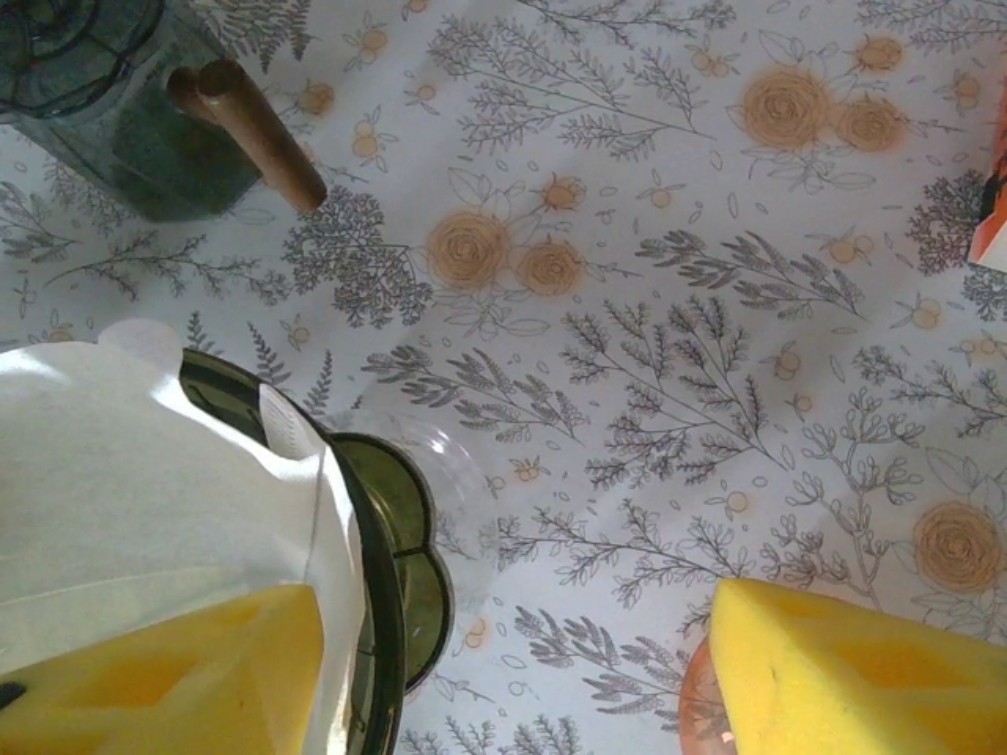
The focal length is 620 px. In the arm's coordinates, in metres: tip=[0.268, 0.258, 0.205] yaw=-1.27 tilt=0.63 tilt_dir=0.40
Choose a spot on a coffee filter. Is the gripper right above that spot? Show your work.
Coffee filter: at (142, 472)
Going straight down, the gripper lands at: (541, 534)
Offset right in the image ≈ -0.074 m
Offset up in the image ≈ 0.023 m
Image right, in the arm's axes = (cos(yaw), sin(yaw)) = (cos(-1.27), sin(-1.27)) = (0.296, -0.955)
Image up, in the arm's axes = (-sin(yaw), cos(yaw)) = (0.955, 0.296)
Move = offset right × image right + offset up × image up = -0.074 × (0.296, -0.955) + 0.023 × (0.955, 0.296) = (0.000, 0.077) m
Target = tip + move = (0.268, 0.258) + (0.000, 0.077) = (0.268, 0.335) m
Length of the move = √(0.000² + 0.077²) = 0.077 m
Lined up (within 0.02 m)? 0.077 ≥ 0.02, so no
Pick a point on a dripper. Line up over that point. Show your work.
Dripper: at (386, 551)
Going straight down, the gripper lands at: (541, 534)
Offset right in the image ≈ -0.019 m
Offset up in the image ≈ 0.009 m, after correcting for the viewing angle (in raw pixels, the point is below the landing spot)
Image right, in the arm's axes = (cos(yaw), sin(yaw)) = (cos(-1.27), sin(-1.27)) = (0.296, -0.955)
Image up, in the arm's axes = (-sin(yaw), cos(yaw)) = (0.955, 0.296)
Move = offset right × image right + offset up × image up = -0.019 × (0.296, -0.955) + 0.009 × (0.955, 0.296) = (0.003, 0.021) m
Target = tip + move = (0.268, 0.258) + (0.003, 0.021) = (0.271, 0.279) m
Length of the move = √(0.003² + 0.021²) = 0.021 m
Lined up before moving (within 0.02 m)? 0.021 ≥ 0.02, so no
